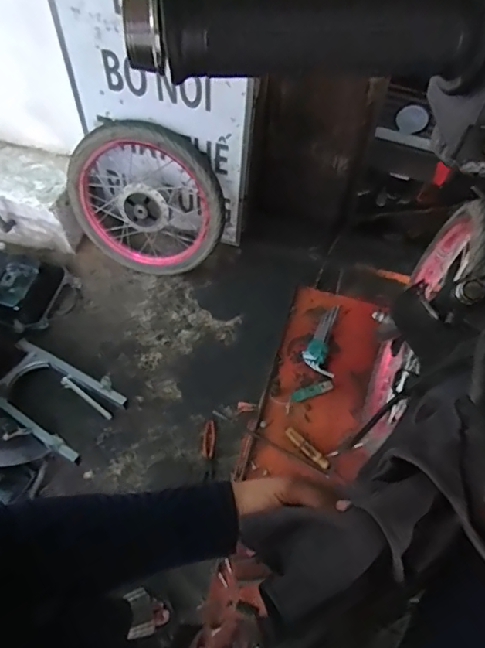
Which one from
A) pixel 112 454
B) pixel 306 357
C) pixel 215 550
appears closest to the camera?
pixel 215 550

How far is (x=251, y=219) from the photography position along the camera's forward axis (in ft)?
6.377

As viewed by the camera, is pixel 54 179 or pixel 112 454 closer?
pixel 112 454

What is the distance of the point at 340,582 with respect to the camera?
0.379m

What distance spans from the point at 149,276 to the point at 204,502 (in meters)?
1.410

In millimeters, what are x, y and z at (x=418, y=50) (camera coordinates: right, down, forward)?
(70, -108, 192)

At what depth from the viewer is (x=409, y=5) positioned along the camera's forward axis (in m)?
0.183

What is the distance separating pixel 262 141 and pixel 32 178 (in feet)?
2.679

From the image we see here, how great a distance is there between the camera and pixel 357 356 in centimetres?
120.1

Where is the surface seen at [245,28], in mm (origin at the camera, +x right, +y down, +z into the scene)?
(1, -111, 181)

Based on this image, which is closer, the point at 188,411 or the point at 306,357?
the point at 306,357

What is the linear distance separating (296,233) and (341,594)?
1779 mm

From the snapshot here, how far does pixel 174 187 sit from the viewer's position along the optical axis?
157.6 centimetres

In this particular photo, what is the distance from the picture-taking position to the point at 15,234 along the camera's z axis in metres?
1.788

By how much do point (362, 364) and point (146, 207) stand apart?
34.57 inches

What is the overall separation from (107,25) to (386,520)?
1381mm

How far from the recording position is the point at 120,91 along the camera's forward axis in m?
1.420

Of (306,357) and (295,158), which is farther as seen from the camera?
(295,158)

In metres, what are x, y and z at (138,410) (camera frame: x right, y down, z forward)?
(-0.336, 0.279, 1.562)

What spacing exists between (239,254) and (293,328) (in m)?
0.671

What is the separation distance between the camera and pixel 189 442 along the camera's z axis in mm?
1513

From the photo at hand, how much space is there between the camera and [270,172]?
1.798 m

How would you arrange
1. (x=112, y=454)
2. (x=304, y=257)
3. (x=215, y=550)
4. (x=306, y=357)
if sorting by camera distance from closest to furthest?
(x=215, y=550)
(x=306, y=357)
(x=112, y=454)
(x=304, y=257)
